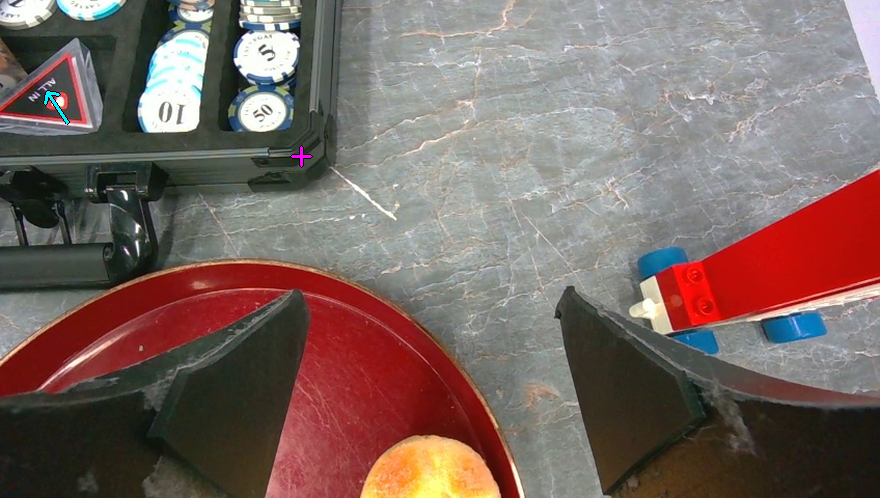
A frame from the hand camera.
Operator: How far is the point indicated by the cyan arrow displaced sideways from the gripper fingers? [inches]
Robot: 8.7 inches left
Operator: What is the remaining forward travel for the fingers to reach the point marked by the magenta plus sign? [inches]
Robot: around 4.5 inches
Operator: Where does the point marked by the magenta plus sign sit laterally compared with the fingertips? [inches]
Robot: 2.9 inches left
